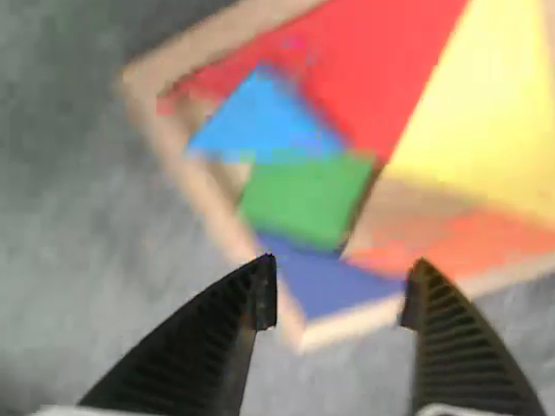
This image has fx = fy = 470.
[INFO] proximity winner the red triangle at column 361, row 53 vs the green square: the red triangle
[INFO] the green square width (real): 3.6 cm
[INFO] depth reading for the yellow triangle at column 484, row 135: 14.3 cm
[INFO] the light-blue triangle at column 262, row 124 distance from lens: 14.3 cm
